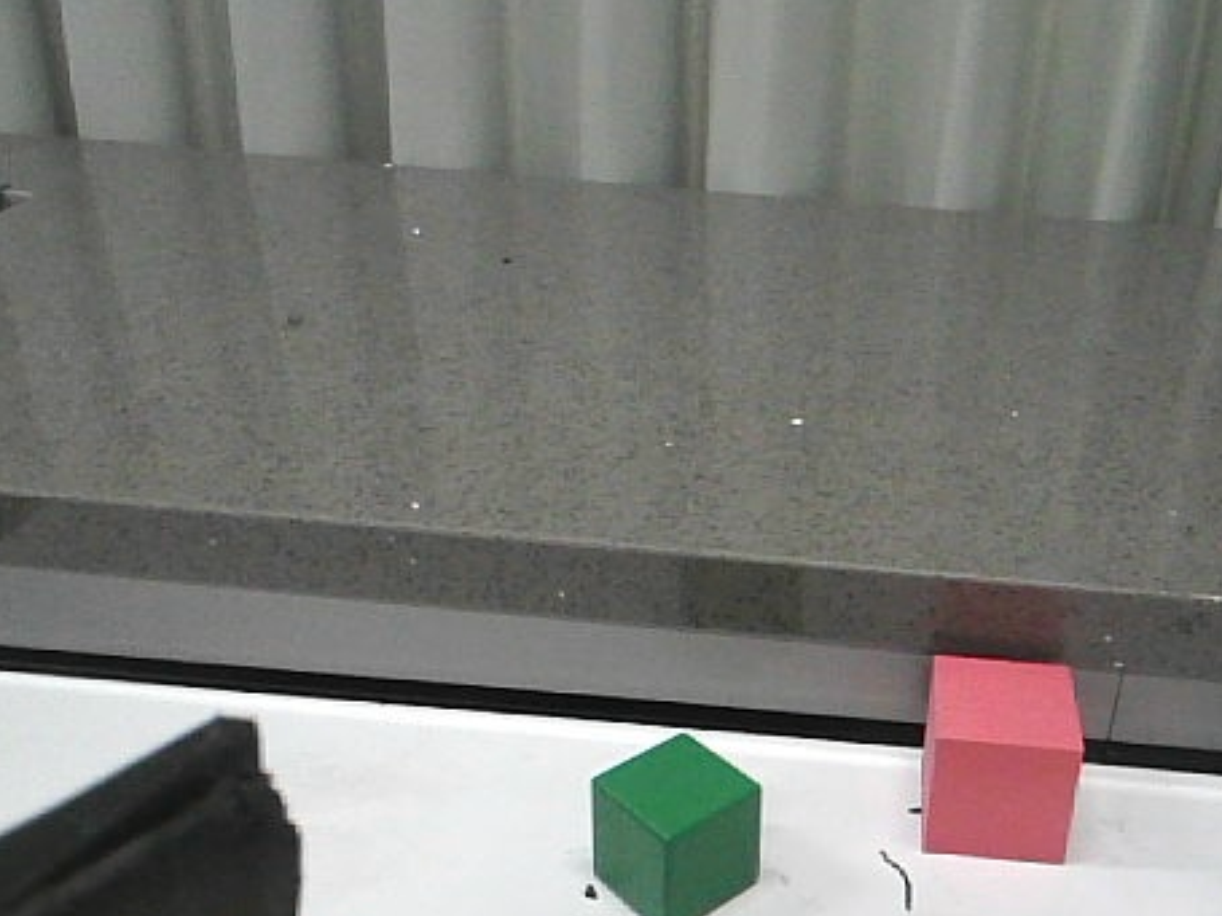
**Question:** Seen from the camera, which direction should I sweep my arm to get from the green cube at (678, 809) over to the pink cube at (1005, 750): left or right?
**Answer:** right

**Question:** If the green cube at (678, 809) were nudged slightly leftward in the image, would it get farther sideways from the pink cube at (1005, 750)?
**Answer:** yes

